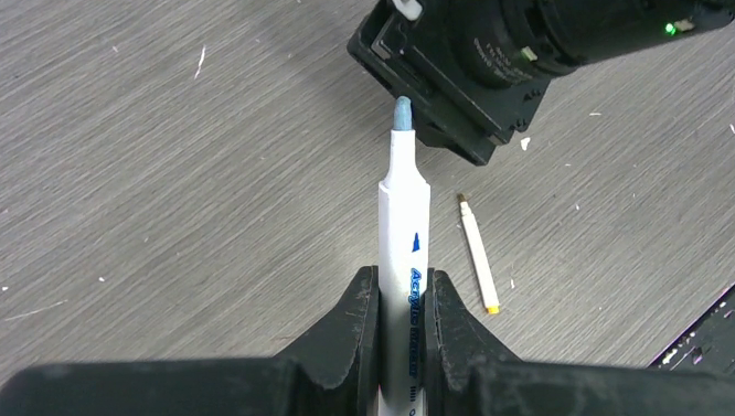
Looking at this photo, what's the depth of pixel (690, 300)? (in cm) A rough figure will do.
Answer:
It's roughly 35 cm from the lens.
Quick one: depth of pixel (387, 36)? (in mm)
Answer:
221 mm, roughly.
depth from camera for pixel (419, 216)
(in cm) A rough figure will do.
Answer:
11 cm.
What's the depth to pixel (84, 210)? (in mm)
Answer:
Maybe 322 mm.
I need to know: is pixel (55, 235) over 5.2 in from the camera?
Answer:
Yes.
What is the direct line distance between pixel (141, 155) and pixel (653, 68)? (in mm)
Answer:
392 mm
